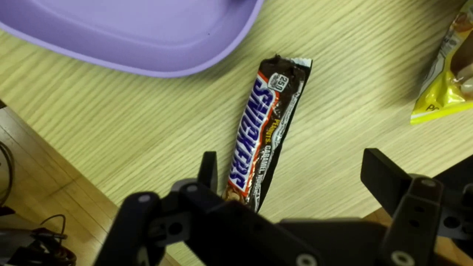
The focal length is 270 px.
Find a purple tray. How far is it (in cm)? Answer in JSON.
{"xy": [158, 72], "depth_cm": 16.3}
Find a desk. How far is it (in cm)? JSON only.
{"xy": [343, 92], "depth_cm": 20.4}
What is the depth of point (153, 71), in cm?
16.2
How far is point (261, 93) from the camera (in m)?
0.176
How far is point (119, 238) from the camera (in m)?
0.084
